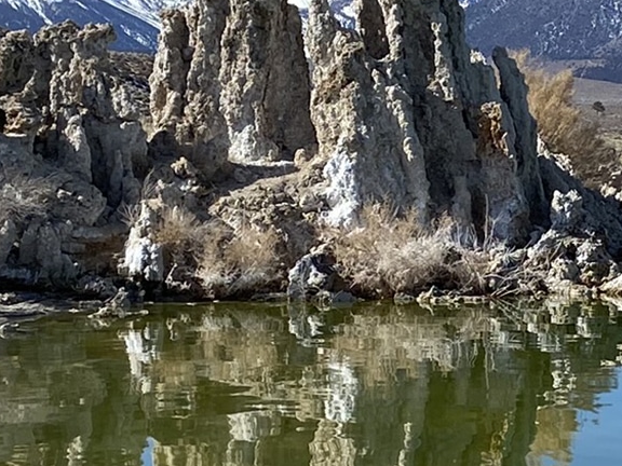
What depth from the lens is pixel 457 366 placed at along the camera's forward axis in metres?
18.3

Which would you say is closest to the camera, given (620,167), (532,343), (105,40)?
(532,343)

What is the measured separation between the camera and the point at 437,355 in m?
19.2

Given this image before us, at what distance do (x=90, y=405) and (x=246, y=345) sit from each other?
15.0 feet

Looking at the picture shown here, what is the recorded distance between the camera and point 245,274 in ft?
80.9

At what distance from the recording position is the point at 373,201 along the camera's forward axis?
83.7ft

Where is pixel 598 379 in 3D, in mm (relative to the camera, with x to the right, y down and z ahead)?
(2996, 1523, 17391)

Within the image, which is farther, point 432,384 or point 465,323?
point 465,323

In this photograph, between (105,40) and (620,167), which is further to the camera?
(620,167)

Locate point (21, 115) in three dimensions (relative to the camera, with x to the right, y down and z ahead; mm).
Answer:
(-4694, -1898, 28218)

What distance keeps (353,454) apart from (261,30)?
16.3 m

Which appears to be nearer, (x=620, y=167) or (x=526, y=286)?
(x=526, y=286)

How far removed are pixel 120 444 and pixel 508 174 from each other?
1392cm

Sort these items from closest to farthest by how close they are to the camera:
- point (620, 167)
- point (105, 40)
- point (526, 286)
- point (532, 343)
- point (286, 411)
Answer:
point (286, 411)
point (532, 343)
point (526, 286)
point (105, 40)
point (620, 167)

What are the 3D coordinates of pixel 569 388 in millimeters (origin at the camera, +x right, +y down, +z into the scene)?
(2588, 1561, 16736)

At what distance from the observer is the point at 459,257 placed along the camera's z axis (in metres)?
25.6

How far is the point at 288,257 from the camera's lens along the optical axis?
992 inches

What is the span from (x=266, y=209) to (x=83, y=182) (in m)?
2.89

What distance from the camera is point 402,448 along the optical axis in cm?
1366

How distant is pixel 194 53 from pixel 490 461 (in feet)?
56.6

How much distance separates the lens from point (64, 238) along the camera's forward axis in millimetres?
25271

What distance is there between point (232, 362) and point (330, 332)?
296 centimetres

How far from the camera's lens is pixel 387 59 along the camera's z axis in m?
26.5
